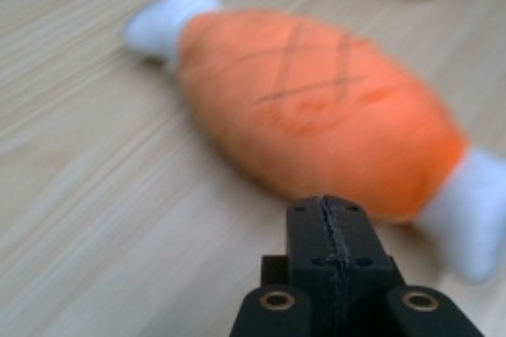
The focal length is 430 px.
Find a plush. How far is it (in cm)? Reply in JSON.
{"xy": [322, 118], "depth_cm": 14.6}
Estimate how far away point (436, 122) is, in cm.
15.0
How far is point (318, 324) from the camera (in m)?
0.080
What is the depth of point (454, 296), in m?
0.173
